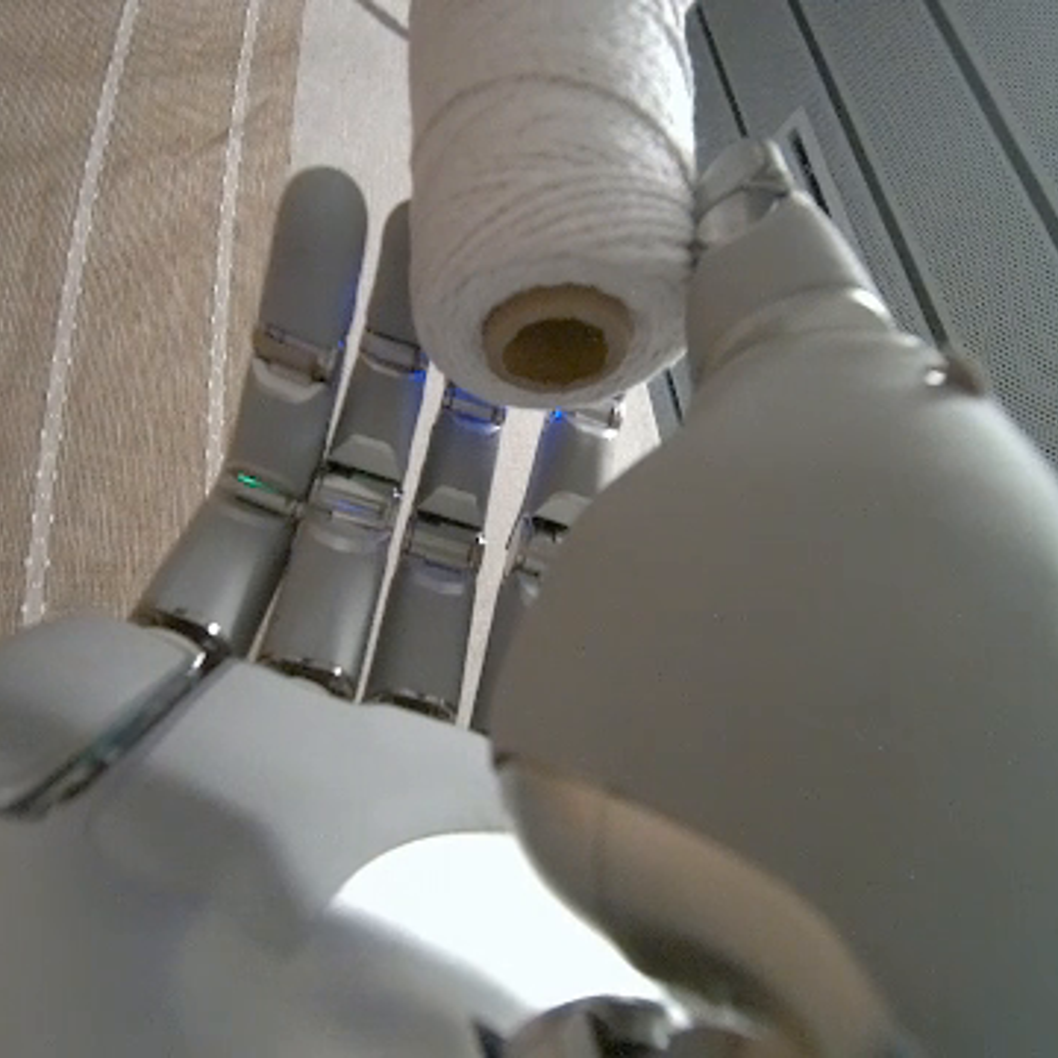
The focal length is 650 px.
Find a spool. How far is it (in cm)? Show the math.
Position in the image: (553, 174)
Opposite edges: (409, 204), (695, 204)
Apparent size = 695 - 409 = 286 px
Physical size ≈ 4.2 cm
Distance from the camera = focal length × physical size / apparent size = 650 × 4.2 / 286 = 9.5 cm
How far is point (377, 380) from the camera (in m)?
0.12
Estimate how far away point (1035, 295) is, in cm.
94.0
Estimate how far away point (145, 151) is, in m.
0.57
